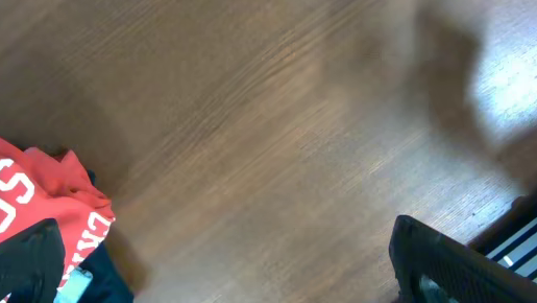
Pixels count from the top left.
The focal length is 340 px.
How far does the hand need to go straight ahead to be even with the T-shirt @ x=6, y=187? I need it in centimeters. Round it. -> About 21 cm, forward only.
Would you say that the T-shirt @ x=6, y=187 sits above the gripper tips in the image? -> Yes.
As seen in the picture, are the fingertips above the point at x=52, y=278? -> Yes.
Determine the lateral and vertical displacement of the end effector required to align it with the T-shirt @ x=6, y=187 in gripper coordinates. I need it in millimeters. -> It's 231 mm to the left and 148 mm down.
